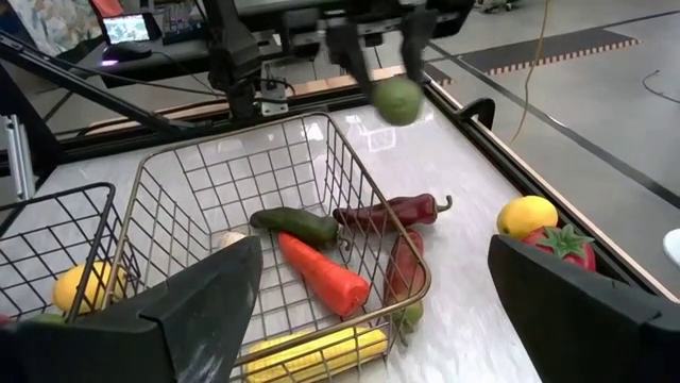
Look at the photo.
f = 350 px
If the arm was aimed at the yellow lemon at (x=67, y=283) but stopped at the red fruit at (x=558, y=240), on which side of its target did it miss, left or right?

Right.

Would a gripper nudging the yellow lemon straight to the image's closest side edge push it left or right?

Left.

In standard image coordinates, is the x value of the red fruit at (x=558, y=240) greater than half the image width?

Yes.

